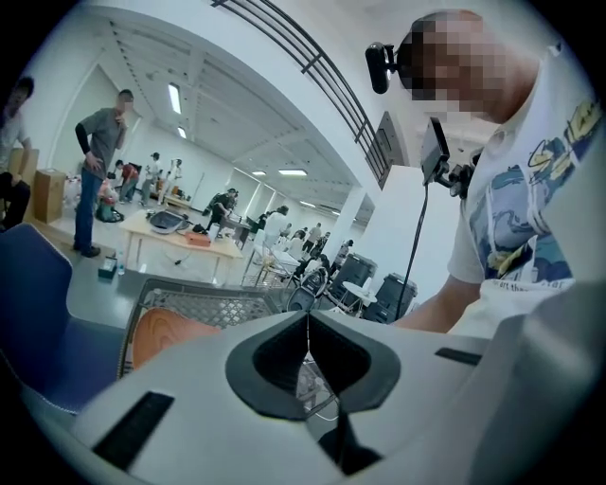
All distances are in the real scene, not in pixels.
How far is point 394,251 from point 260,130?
390.8 centimetres

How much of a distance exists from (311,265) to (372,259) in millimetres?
1715

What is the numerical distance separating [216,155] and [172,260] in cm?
420.6

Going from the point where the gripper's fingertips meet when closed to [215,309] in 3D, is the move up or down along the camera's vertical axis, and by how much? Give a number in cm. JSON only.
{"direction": "down", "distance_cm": 23.9}

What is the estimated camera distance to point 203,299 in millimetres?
524

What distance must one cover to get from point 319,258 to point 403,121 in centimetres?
471.4

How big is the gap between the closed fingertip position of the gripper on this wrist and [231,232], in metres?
2.104

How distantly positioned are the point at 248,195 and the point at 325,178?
2.742 meters

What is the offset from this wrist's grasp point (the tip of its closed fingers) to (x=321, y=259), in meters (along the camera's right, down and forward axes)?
(0.269, 0.261, 2.299)

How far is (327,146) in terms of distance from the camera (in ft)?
6.574

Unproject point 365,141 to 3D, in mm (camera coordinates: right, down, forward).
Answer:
(1313, -2146, 2597)

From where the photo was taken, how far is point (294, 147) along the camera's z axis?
2877 millimetres

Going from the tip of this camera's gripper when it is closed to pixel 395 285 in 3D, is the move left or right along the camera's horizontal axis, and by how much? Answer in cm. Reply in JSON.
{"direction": "right", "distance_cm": 155.9}

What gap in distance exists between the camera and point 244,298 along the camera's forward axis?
680 mm

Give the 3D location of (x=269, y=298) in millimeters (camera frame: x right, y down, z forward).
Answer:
(-204, 332, 769)

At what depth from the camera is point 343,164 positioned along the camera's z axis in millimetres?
2323

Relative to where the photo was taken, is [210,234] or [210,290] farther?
[210,234]

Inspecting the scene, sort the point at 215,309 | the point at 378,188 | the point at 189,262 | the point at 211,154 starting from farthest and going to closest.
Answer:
1. the point at 211,154
2. the point at 378,188
3. the point at 189,262
4. the point at 215,309

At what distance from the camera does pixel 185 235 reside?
4.529 ft

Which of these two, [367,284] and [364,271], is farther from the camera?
[364,271]

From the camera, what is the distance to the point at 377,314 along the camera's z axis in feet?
7.467

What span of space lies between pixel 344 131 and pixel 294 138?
881 millimetres

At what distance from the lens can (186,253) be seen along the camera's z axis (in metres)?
2.312

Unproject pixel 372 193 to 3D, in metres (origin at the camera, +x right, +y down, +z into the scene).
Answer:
(1.620, -1.131, 3.167)

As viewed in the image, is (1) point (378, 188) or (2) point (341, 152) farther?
(1) point (378, 188)

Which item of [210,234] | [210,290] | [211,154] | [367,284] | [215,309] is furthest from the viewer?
[211,154]

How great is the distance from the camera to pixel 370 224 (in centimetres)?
342.0
